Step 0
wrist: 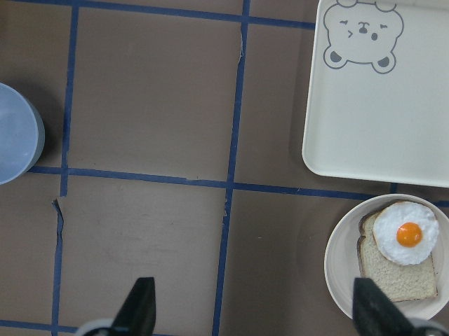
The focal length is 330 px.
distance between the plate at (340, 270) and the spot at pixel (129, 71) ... 17 inches
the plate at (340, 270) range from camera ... 19 inches
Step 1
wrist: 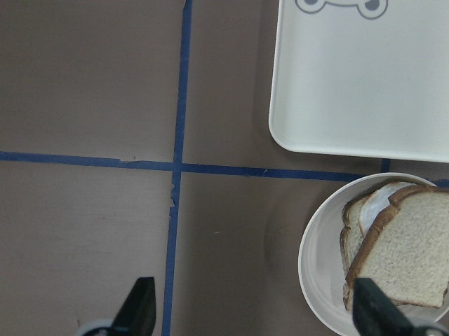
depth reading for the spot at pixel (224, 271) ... 15 inches
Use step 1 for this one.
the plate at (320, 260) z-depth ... 15 inches
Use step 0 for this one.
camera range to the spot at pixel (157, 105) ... 18 inches
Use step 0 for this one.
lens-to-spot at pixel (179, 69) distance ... 18 inches
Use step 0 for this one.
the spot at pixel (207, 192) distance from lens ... 19 inches
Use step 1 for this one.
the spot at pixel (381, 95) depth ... 15 inches
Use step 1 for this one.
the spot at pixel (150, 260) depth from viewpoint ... 15 inches
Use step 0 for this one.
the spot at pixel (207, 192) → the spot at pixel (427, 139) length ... 13 inches
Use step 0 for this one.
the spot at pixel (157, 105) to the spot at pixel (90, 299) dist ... 12 inches
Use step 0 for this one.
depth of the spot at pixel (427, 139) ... 19 inches
